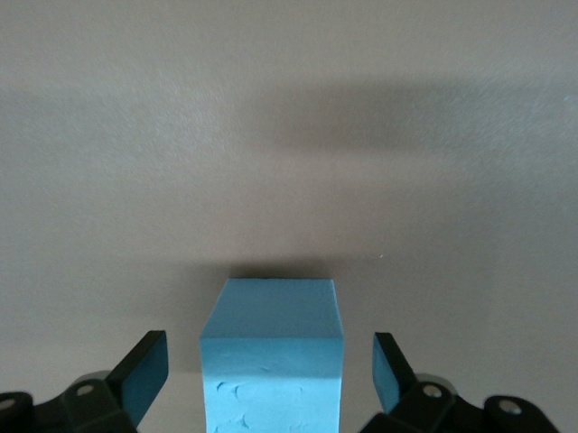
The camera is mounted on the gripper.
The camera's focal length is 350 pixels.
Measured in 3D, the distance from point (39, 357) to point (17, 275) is 5.5 centimeters.
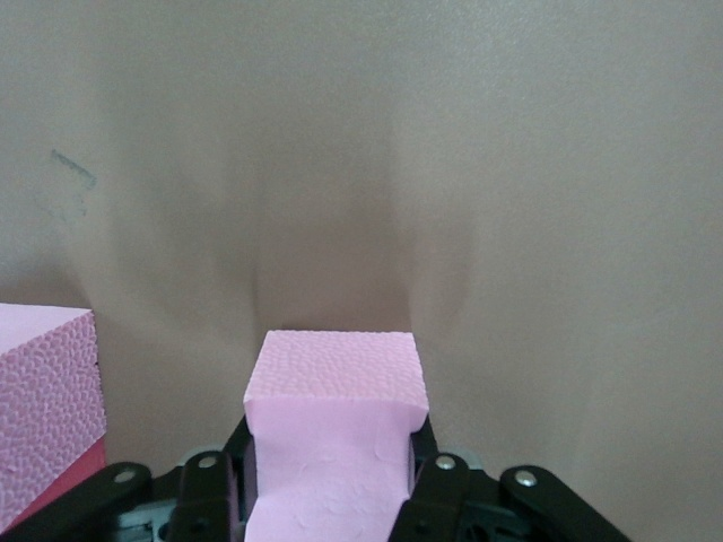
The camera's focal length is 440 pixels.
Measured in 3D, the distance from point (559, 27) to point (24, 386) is 22.8 centimeters.
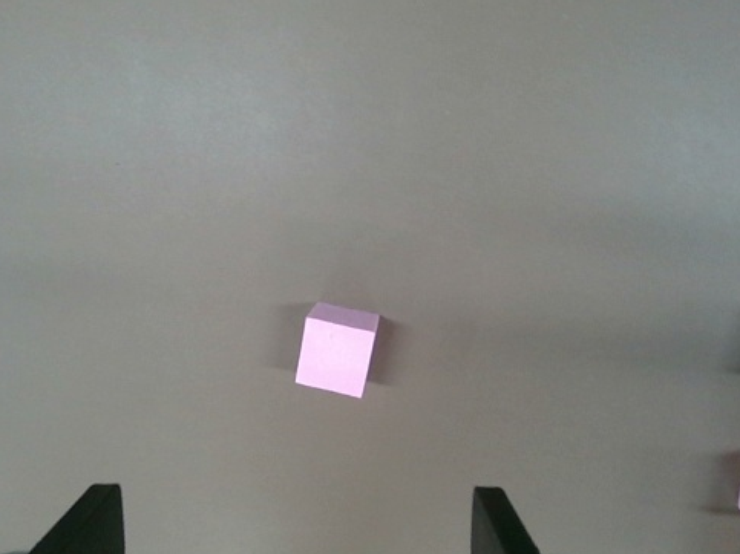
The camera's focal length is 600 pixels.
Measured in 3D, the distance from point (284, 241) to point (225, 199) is 6.7 centimeters.
